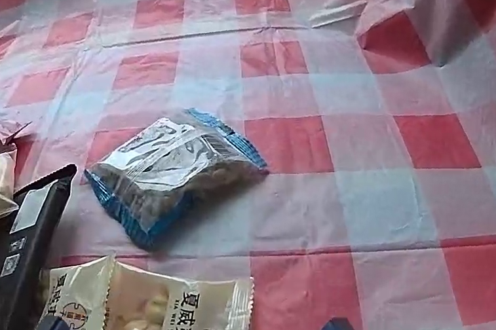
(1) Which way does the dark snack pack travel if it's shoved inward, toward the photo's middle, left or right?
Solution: right
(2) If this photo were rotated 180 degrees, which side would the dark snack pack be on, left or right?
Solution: right
